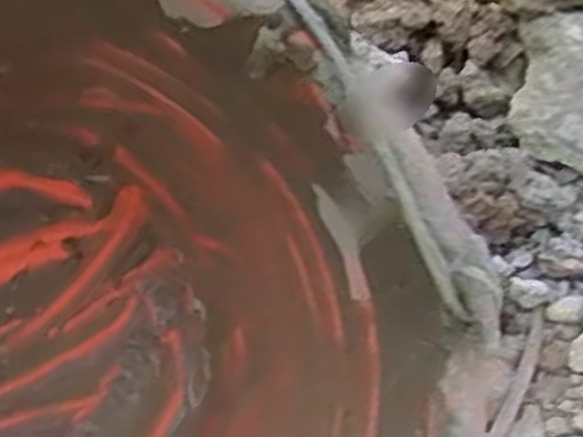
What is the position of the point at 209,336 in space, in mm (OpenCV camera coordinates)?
(-32, 46, 368)

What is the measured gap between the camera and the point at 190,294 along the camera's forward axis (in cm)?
36.6

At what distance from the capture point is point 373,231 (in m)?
0.246

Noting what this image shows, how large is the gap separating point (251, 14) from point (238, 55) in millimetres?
15

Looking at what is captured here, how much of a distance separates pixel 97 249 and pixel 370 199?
0.156 metres

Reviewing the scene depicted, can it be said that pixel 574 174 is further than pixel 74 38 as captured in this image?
Yes

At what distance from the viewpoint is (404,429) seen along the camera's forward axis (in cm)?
24.6

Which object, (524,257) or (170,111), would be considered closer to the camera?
(170,111)

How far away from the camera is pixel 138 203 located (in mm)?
365

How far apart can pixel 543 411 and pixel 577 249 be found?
98mm

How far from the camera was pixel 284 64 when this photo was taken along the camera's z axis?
9.02 inches

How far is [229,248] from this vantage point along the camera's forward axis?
1.091 feet

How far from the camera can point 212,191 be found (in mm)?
314

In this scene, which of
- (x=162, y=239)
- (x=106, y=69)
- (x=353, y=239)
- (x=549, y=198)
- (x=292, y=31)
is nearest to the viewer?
(x=292, y=31)

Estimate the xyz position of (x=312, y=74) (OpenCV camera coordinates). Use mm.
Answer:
(5, -35, 229)

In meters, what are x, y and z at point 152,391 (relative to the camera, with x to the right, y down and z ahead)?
(-0.055, 0.068, 0.367)

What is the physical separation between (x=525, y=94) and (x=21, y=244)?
13.34 inches

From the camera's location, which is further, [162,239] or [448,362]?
[162,239]

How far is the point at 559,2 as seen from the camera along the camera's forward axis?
1.848 ft

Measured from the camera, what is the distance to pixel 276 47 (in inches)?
8.79

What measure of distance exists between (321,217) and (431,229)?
0.045 m

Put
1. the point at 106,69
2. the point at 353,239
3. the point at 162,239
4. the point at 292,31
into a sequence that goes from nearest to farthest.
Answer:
the point at 292,31 < the point at 353,239 < the point at 106,69 < the point at 162,239

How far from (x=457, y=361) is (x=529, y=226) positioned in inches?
14.21
